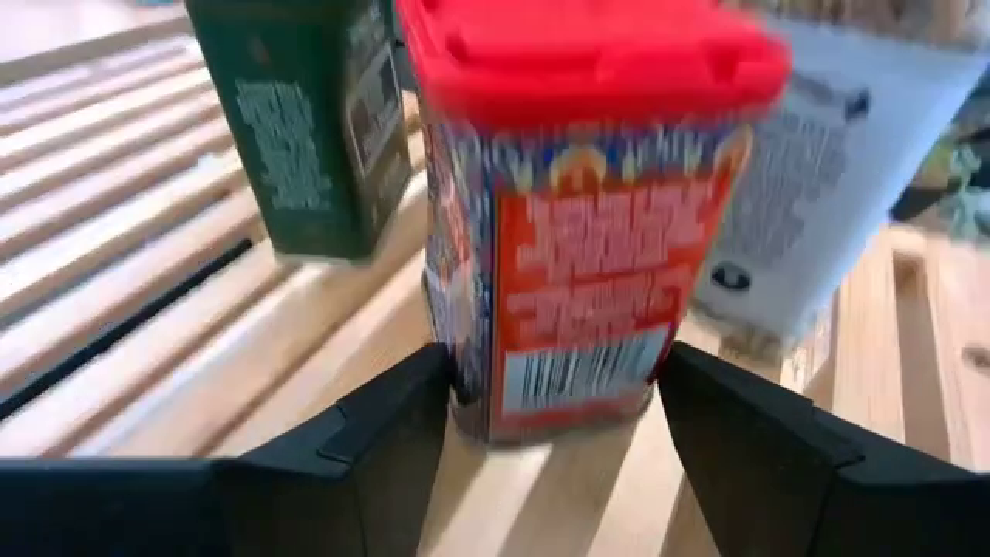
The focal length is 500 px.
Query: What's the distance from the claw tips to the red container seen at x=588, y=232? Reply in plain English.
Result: Straight-line range from the fingertips to the red container seen at x=588, y=232: 4.9 centimeters.
